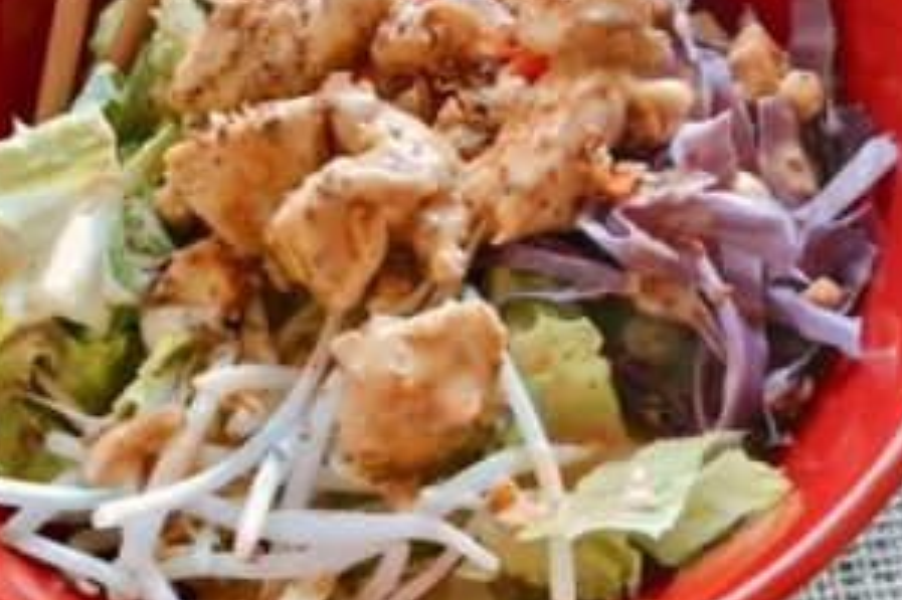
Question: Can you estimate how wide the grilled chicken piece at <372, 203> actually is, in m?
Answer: 0.028 m.

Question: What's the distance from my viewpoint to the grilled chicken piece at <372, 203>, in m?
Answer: 0.436 m.

